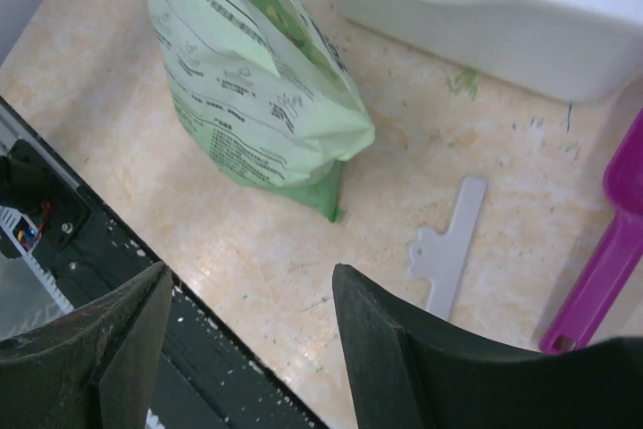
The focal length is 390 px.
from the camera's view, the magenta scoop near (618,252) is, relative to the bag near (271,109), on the right.
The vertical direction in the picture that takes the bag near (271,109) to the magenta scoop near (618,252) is down.
